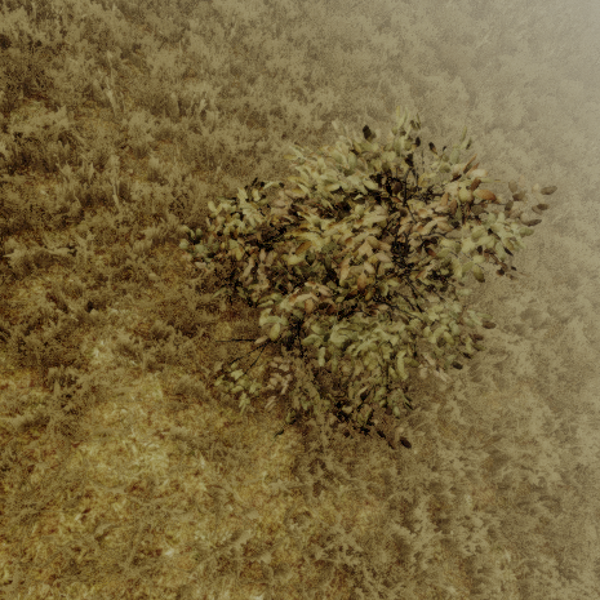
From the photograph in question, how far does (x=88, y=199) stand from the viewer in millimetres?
4687

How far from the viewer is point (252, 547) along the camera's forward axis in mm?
3667

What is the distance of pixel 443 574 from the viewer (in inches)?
160

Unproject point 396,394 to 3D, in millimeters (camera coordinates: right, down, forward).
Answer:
(809, 788, 3360)

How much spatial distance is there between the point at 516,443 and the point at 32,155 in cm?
632

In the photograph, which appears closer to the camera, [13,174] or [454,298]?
[454,298]

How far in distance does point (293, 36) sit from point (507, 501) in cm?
751

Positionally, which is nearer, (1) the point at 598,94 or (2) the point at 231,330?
(2) the point at 231,330

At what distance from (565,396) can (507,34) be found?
31.3ft

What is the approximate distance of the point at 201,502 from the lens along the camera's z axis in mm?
3714

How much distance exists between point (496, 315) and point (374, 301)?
3338 mm

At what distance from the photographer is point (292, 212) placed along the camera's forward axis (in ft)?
11.5

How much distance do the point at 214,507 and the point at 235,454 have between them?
1.89ft

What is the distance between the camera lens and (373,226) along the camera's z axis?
3036 mm

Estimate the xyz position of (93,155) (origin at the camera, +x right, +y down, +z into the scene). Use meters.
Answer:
(-2.28, -1.59, 4.79)

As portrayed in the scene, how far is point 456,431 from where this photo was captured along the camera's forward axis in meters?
4.86

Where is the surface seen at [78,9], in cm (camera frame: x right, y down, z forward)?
(-270, -355, 537)

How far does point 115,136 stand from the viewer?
16.7ft

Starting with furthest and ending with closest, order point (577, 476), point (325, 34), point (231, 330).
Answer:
1. point (325, 34)
2. point (577, 476)
3. point (231, 330)

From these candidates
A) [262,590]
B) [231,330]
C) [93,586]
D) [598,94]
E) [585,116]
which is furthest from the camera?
[598,94]

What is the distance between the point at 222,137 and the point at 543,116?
7.50 meters

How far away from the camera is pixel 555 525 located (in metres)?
4.52
